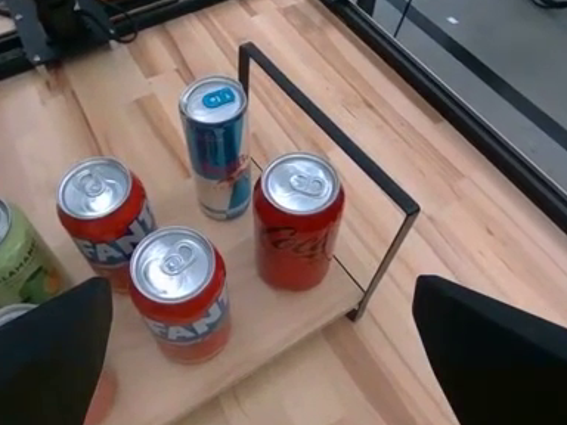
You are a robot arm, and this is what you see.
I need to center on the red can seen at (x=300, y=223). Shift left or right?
Right.

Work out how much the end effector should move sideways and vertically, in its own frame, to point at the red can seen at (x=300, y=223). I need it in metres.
Go 0.041 m right and 0.068 m down.

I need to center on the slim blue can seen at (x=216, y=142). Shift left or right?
Left.

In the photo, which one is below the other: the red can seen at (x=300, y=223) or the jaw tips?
The jaw tips appear below the red can seen at (x=300, y=223) in the photo.

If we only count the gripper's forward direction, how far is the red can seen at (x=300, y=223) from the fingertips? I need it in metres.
0.207 m along the approach axis.

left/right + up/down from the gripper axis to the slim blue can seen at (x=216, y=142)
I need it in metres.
Go 0.017 m left and 0.026 m down.

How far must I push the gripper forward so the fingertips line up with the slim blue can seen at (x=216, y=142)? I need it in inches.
10.8 in ahead.

